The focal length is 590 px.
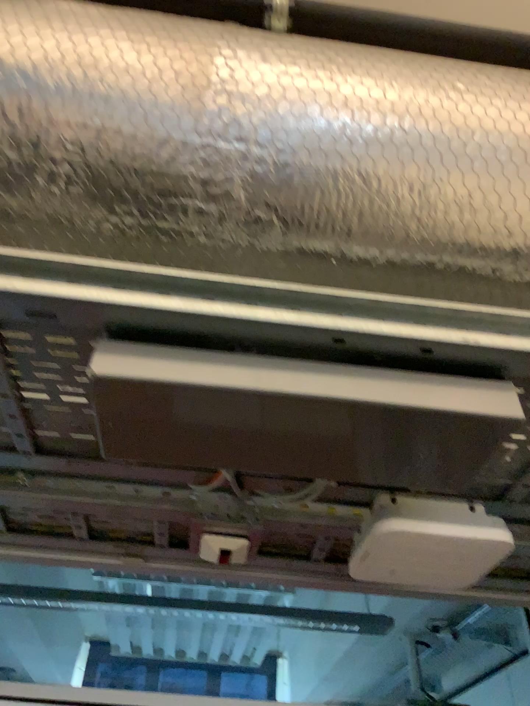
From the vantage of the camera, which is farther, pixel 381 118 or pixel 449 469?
pixel 381 118

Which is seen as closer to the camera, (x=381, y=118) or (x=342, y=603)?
(x=381, y=118)

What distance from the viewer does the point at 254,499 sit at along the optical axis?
97 cm

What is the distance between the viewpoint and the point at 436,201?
77 centimetres

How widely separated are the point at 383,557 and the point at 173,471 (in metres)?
0.38

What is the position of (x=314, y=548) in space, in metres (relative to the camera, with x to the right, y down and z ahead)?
(0.10, 0.39, 1.12)

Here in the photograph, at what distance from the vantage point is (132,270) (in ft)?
2.24

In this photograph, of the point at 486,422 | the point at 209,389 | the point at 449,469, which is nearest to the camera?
the point at 209,389

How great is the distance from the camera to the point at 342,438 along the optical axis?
698 mm

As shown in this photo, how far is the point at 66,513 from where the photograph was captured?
1073 millimetres

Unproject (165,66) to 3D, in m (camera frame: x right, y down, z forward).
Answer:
(-0.13, -0.37, 0.77)

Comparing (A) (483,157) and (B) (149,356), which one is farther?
(A) (483,157)

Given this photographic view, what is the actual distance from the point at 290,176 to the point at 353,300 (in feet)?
0.63

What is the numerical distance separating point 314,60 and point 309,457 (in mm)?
551

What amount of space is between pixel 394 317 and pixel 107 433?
1.19 feet

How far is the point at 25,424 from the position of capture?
2.79 ft

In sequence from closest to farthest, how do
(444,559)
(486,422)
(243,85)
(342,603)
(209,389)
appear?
(209,389), (486,422), (243,85), (444,559), (342,603)

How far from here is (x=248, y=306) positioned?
66cm

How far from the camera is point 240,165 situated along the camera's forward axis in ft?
2.45

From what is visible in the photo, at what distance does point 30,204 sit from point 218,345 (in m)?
0.32

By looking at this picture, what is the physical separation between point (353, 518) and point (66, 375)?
1.80 feet

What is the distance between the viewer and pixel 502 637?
351 centimetres

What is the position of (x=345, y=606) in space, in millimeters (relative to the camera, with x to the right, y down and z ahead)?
(366, 1178, 2664)
